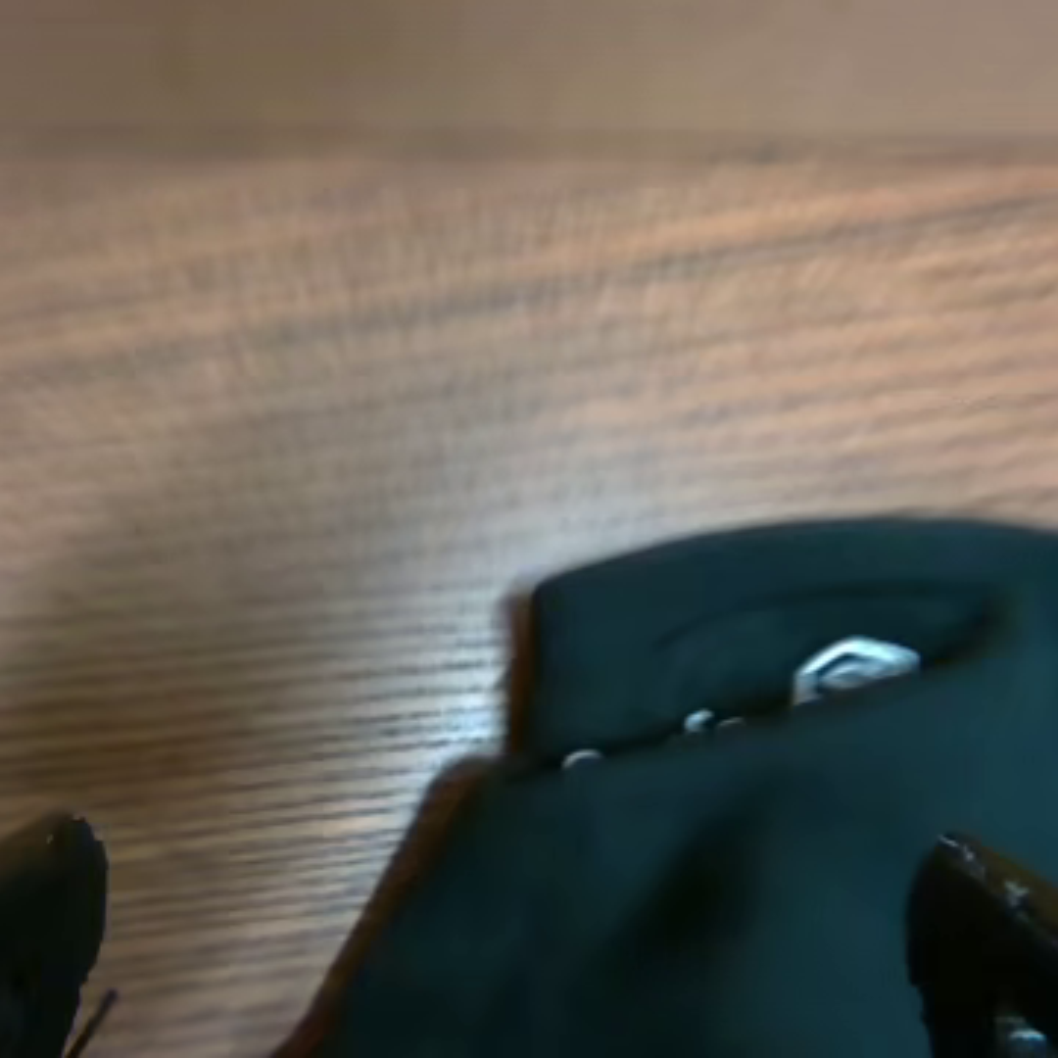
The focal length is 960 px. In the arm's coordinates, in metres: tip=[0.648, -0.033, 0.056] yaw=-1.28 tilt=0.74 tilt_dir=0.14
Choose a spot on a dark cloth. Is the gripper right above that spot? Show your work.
Dark cloth: pixel (650, 912)
Going straight down, the gripper lands at: (456, 841)
Error right in the image ≈ 0.030 m
Error up in the image ≈ -0.010 m
Image right, in the arm's axes = (cos(yaw), sin(yaw)) = (cos(-1.28), sin(-1.28)) = (0.287, -0.958)
Image up, in the arm's axes = (-sin(yaw), cos(yaw)) = (0.958, 0.287)
Move = error right × image right + error up × image up = 0.030 × (0.287, -0.958) + (-0.010) × (0.958, 0.287) = (-0.001, -0.032) m
Target = tip + move = (0.648, -0.033) + (-0.001, -0.032) = (0.647, -0.065) m
Length of the move = √((-0.001)² + (-0.032)²) = 0.032 m
Lined up (within 0.02 m)? 0.032 ≥ 0.02, so no
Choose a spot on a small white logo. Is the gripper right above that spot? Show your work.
Small white logo: pixel (853, 662)
Going straight down, the gripper lands at: (456, 841)
Error right in the image ≈ 0.069 m
Error up in the image ≈ 0.031 m
Image right, in the arm's axes = (cos(yaw), sin(yaw)) = (cos(-1.28), sin(-1.28)) = (0.287, -0.958)
Image up, in the arm's axes = (-sin(yaw), cos(yaw)) = (0.958, 0.287)
Move = error right × image right + error up × image up = 0.069 × (0.287, -0.958) + 0.031 × (0.958, 0.287) = (0.050, -0.057) m
Target = tip + move = (0.648, -0.033) + (0.050, -0.057) = (0.698, -0.090) m
Length of the move = √(0.050² + (-0.057)²) = 0.076 m
Lined up (within 0.02 m)? 0.076 ≥ 0.02, so no
